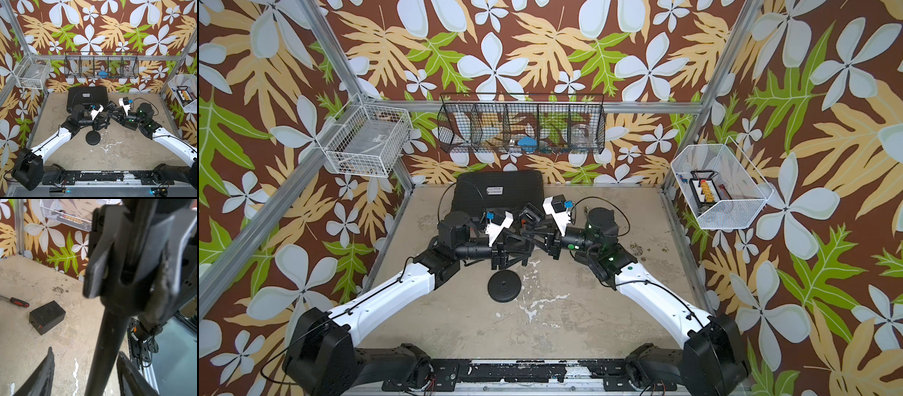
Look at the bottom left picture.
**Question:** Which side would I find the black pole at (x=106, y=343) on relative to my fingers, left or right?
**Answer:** right

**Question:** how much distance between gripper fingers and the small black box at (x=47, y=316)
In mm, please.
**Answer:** 299 millimetres

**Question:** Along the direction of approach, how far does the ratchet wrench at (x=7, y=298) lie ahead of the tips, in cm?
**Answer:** 29.7 centimetres

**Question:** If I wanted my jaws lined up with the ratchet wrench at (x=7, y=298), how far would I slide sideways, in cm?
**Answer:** 29.3 centimetres to the left

